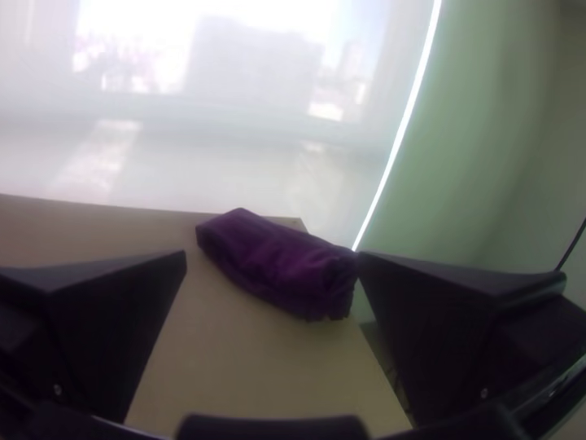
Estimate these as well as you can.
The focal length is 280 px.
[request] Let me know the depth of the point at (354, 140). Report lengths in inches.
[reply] The camera is 28.4 inches from the point at (354, 140).
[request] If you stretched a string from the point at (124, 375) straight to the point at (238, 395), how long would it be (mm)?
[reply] Looks like 281 millimetres.
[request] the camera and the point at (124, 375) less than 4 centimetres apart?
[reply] no
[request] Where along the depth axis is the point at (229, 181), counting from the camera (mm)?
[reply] Estimated at 685 millimetres.
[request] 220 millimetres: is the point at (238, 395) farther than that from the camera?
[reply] yes
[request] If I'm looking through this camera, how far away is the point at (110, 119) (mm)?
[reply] About 504 millimetres.
